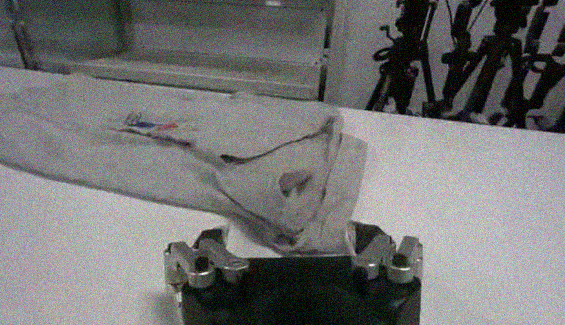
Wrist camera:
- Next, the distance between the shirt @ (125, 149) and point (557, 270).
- roughly 41cm
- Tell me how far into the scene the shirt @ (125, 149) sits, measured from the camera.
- roughly 34cm
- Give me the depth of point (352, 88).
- roughly 134cm
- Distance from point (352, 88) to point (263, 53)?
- roughly 42cm
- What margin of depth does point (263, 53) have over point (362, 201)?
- roughly 100cm
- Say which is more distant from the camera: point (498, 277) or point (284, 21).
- point (284, 21)
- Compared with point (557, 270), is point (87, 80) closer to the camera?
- no
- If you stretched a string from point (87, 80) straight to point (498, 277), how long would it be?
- roughly 72cm
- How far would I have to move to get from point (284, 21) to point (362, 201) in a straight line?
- roughly 111cm
